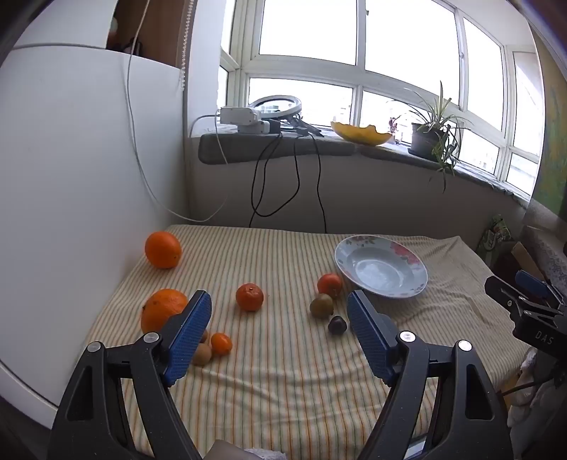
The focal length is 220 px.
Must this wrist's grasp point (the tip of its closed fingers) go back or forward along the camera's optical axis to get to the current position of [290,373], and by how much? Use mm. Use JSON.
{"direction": "forward", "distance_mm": 74}

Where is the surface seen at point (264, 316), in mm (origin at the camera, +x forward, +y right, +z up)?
(283, -20, -112)

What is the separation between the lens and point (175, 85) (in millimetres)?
397

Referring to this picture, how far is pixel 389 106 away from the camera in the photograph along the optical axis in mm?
1098

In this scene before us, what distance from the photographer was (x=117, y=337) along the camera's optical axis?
0.21 meters

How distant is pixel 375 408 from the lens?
0.532ft

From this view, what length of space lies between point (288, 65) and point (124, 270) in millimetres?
1288

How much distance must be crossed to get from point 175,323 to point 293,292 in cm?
26.1

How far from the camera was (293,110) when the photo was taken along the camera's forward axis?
2.600ft

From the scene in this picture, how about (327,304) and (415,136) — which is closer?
(327,304)

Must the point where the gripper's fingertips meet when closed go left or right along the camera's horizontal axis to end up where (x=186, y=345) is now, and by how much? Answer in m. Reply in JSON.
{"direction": "left", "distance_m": 0.038}

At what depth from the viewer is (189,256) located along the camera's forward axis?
0.38 m

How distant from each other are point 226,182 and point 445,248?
614mm

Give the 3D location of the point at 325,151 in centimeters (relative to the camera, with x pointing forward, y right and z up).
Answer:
(53.2, 12.1, 21.8)

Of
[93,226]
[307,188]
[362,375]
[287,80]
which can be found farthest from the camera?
[287,80]

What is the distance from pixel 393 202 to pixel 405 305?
39.8 centimetres

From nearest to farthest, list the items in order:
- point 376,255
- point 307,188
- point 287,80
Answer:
1. point 376,255
2. point 307,188
3. point 287,80

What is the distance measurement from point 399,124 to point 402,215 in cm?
87.9

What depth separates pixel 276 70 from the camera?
3.270 feet

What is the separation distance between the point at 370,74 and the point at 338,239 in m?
1.20

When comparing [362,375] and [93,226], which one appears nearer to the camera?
[362,375]

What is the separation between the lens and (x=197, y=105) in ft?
1.76

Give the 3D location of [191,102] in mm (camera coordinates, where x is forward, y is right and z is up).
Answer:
(494, -246, 372)

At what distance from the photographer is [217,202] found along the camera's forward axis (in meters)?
0.59

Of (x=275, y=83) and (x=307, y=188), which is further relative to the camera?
(x=275, y=83)

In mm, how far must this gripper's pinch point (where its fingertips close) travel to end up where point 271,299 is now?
193

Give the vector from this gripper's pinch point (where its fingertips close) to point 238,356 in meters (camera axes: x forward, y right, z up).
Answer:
(0.094, -0.048, -0.109)
